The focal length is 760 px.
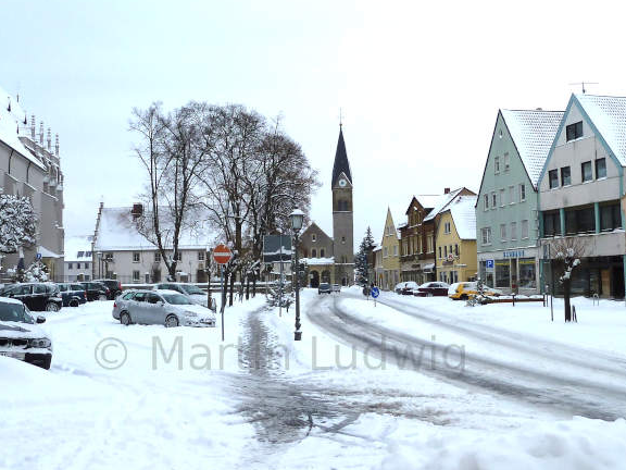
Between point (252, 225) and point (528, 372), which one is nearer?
point (528, 372)

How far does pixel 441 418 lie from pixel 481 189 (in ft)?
191

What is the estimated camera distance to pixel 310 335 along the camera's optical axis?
2533 cm

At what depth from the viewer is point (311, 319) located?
35.8m

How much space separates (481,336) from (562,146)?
32.6 meters

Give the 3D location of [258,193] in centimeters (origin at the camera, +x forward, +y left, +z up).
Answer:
(5061, 365, 279)

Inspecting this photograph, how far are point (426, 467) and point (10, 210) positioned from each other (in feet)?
139

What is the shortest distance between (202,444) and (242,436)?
712mm

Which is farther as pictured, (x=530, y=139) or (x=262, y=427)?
(x=530, y=139)

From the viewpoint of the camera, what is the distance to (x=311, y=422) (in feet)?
35.6

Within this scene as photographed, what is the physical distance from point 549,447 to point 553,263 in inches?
1909

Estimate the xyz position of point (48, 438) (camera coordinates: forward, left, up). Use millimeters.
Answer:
(9189, 3180, -2447)

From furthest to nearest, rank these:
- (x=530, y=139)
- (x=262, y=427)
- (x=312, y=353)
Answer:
(x=530, y=139) > (x=312, y=353) > (x=262, y=427)

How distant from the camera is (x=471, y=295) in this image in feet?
157

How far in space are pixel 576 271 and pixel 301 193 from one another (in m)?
19.5

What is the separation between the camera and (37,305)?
39.6 meters

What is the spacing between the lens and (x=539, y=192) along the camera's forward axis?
56847mm

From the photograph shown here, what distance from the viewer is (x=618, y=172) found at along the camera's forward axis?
157ft

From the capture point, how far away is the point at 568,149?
53.3 metres

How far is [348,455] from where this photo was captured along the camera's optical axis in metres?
8.57

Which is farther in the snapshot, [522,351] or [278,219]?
[278,219]

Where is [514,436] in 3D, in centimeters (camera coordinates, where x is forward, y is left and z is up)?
(581, -153, -153)

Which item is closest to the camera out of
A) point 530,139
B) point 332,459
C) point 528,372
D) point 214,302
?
point 332,459
